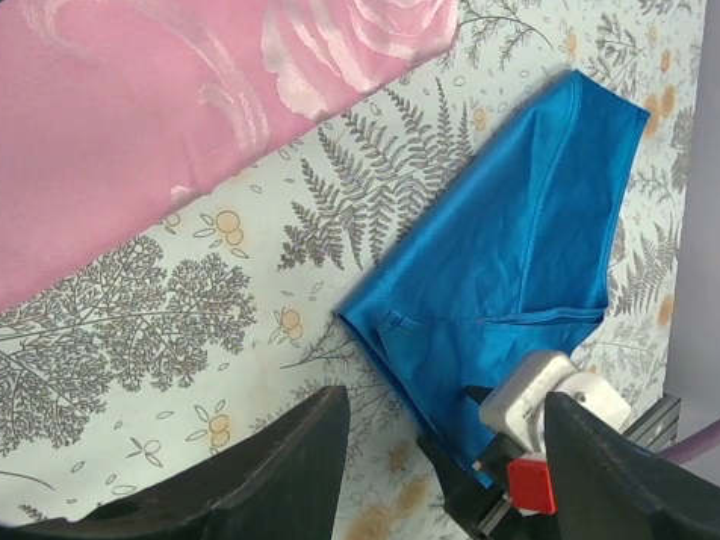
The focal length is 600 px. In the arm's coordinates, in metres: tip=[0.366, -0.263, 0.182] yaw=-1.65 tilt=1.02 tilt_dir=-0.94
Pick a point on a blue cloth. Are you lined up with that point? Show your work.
Blue cloth: at (496, 279)
Where the gripper would land if lowered straight down: (151, 306)
Gap right in the image ≈ 0.238 m
Gap up in the image ≈ -0.024 m (measured parallel to the ground, though from here the point appears above the landing spot)
Image right, in the arm's axes = (cos(yaw), sin(yaw)) = (cos(-1.65), sin(-1.65)) = (-0.079, -0.997)
Image up, in the arm's axes = (-sin(yaw), cos(yaw)) = (0.997, -0.079)
Move = gap right · image right + gap up · image up = 0.238 · (-0.079, -0.997) + (-0.024) · (0.997, -0.079) = (-0.043, -0.235) m
New position = tip + move = (0.366, -0.263) + (-0.043, -0.235) = (0.323, -0.498) m
Length of the move = √((-0.043)² + (-0.235)²) = 0.239 m
Lined up (within 0.02 m)? 0.239 ≥ 0.02, so no
